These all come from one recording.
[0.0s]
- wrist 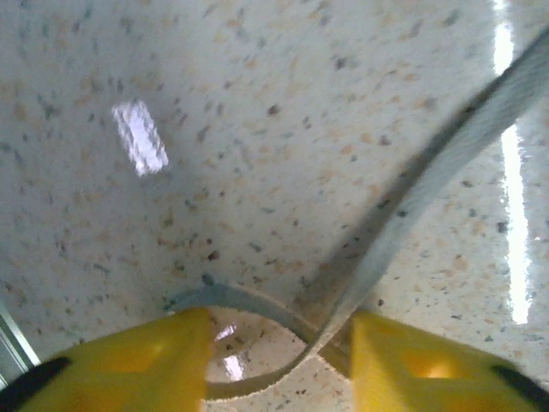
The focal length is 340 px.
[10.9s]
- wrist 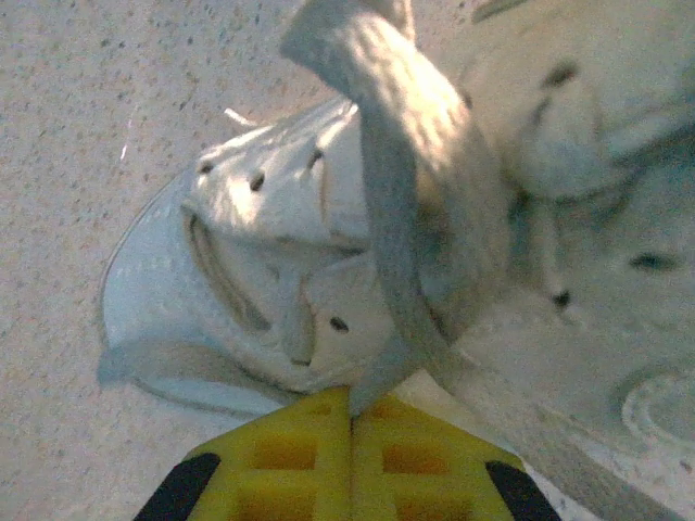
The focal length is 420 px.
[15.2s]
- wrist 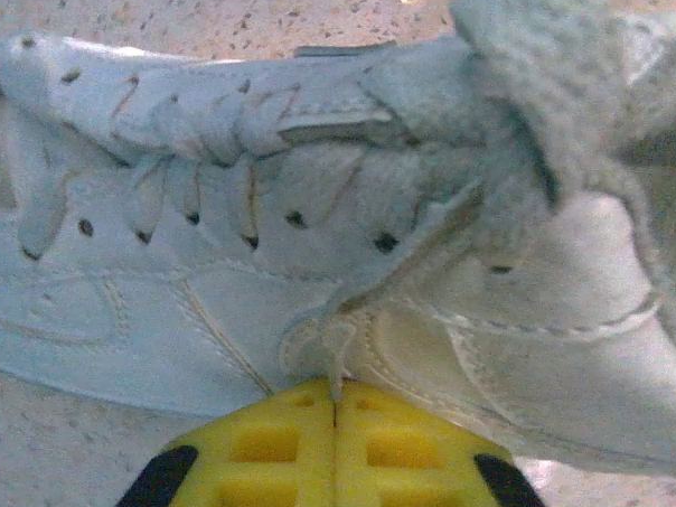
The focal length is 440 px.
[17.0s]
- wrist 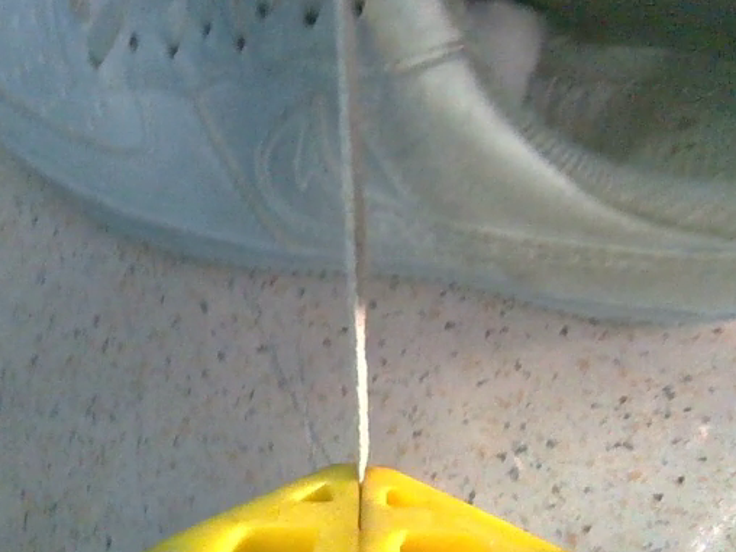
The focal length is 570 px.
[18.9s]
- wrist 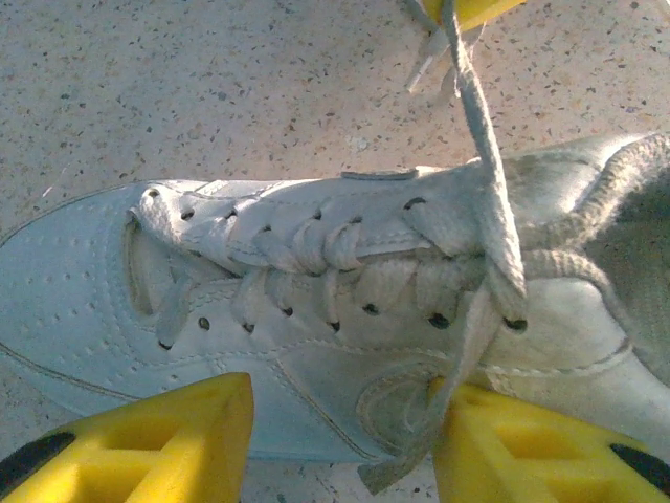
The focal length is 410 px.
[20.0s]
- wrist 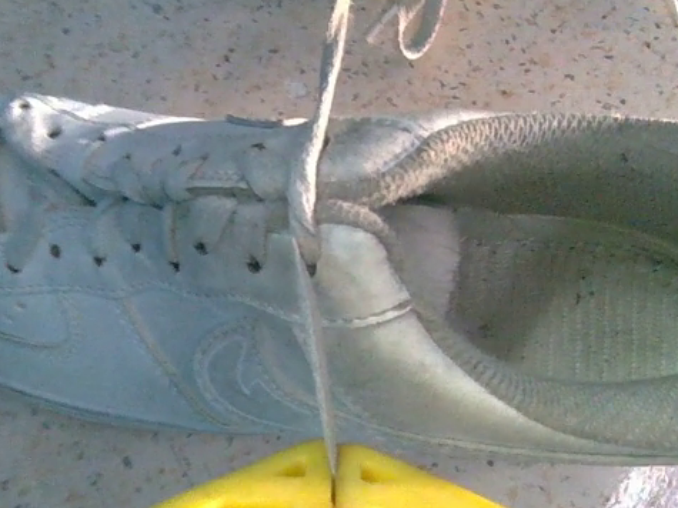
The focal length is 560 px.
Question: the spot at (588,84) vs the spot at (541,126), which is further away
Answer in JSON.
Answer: {"estimate": "spot at (588,84)"}

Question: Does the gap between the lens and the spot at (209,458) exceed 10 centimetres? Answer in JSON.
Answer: {"estimate": true}

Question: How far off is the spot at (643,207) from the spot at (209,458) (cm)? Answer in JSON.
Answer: {"estimate_cm": 15.1}

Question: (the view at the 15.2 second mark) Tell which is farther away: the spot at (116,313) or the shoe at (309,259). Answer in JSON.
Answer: {"estimate": "spot at (116,313)"}

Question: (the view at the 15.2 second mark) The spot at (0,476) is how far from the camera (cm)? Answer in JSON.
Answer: {"estimate_cm": 14.2}

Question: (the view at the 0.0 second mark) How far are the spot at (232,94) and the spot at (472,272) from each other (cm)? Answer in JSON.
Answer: {"estimate_cm": 7.5}

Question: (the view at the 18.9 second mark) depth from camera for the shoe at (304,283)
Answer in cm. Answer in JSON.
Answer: {"estimate_cm": 8.9}

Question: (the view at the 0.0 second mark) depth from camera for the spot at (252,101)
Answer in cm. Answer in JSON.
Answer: {"estimate_cm": 7.4}

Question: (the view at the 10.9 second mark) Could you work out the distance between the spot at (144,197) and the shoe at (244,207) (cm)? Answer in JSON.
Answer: {"estimate_cm": 13.7}

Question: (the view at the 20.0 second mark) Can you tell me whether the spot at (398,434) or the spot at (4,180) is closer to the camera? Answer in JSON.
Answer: {"estimate": "spot at (398,434)"}

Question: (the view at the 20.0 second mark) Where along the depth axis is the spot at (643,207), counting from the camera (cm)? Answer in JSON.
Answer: {"estimate_cm": 12.4}

